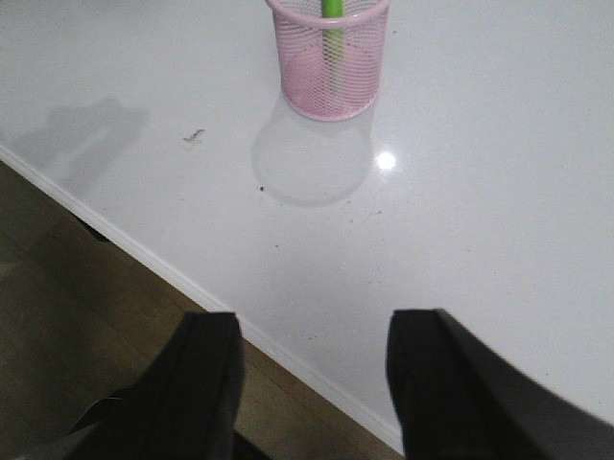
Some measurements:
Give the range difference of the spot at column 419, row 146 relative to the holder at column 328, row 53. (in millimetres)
approximately 51 mm

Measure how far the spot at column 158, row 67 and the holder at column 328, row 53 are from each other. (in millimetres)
approximately 177 mm

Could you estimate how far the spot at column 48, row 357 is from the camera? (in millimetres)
approximately 1093 mm

